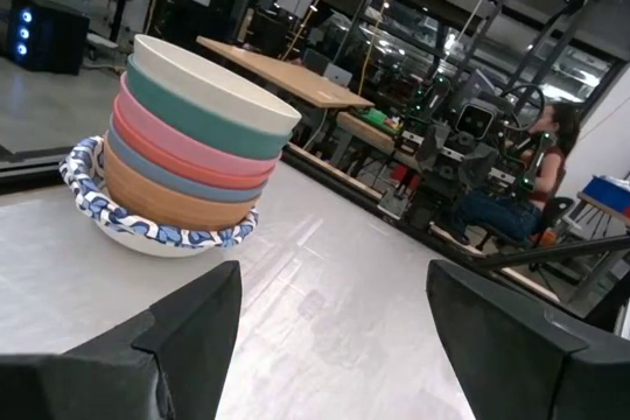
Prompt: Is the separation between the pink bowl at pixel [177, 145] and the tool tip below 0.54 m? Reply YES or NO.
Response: YES.

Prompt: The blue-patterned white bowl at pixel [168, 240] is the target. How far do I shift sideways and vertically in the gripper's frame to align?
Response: Left: 0.122 m; down: 0.077 m.

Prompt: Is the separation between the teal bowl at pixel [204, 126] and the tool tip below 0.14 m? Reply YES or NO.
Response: NO.

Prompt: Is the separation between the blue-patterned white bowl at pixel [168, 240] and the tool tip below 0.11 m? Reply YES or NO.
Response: NO.

